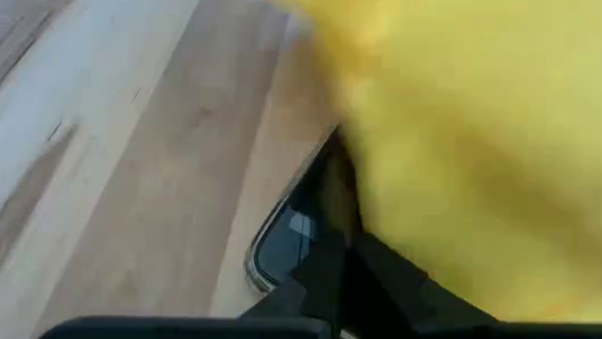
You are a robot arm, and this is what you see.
[request] Where in the image do you see the phone, and how far from the camera (in inches)?
[reply] (285, 234), 4 inches
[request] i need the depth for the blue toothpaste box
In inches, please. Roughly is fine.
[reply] no blue toothpaste box in this image
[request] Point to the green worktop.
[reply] not visible
